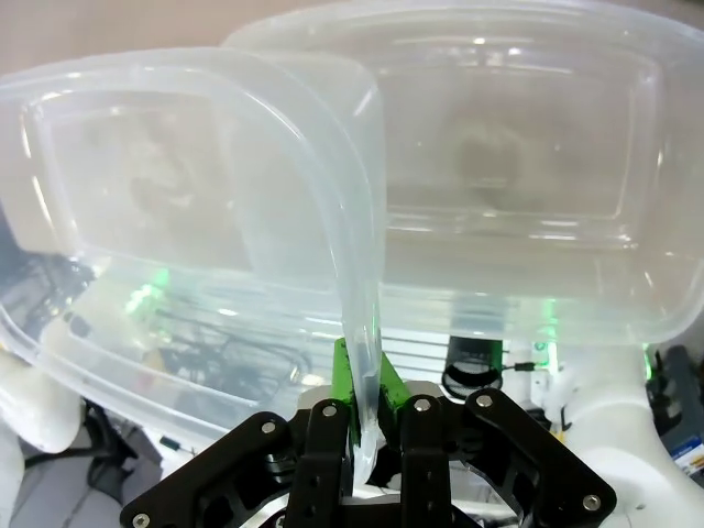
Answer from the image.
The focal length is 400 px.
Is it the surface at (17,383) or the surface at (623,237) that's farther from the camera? the surface at (17,383)
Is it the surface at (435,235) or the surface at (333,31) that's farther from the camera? the surface at (435,235)
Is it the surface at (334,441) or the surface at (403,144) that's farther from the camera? the surface at (403,144)
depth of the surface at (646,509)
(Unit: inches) approximately 9.3 inches
